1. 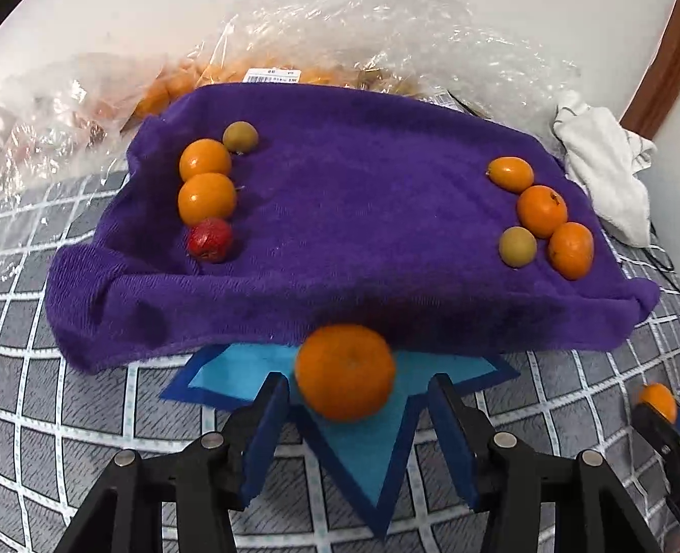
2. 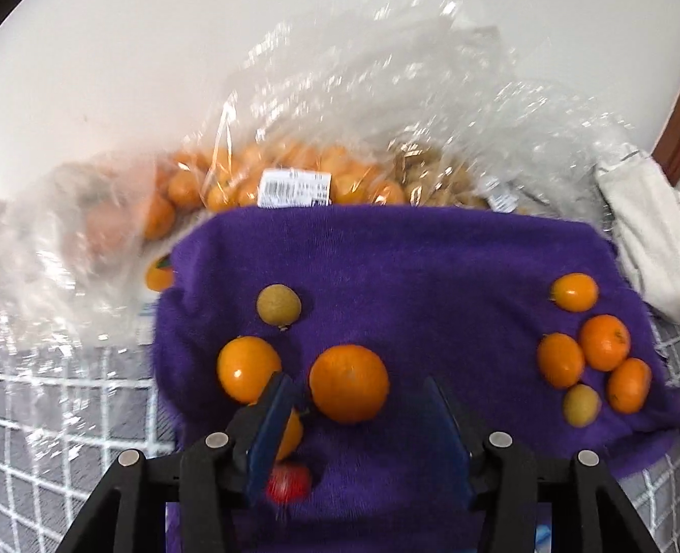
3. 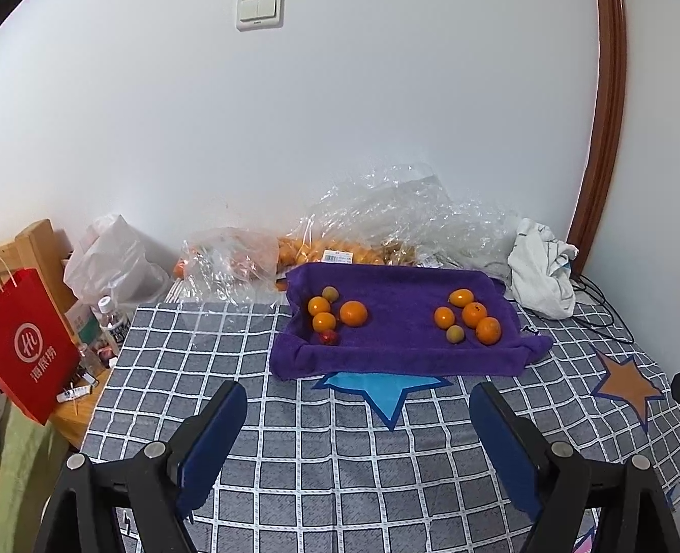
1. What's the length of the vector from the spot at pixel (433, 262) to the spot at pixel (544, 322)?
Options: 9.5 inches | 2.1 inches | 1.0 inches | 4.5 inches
9.5 inches
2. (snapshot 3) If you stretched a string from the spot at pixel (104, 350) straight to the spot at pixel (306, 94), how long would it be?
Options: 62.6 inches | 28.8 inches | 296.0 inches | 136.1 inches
28.8 inches
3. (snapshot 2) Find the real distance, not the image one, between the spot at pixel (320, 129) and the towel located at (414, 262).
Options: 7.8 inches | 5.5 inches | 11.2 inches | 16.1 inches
5.5 inches
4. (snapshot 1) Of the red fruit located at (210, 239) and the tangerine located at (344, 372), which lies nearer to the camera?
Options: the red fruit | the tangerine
the tangerine
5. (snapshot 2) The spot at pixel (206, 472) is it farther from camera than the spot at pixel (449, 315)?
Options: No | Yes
No
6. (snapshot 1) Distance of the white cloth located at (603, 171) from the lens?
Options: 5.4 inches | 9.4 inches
9.4 inches
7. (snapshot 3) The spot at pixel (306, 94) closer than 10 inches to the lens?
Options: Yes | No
No
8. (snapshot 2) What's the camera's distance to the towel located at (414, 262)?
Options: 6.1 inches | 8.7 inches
8.7 inches
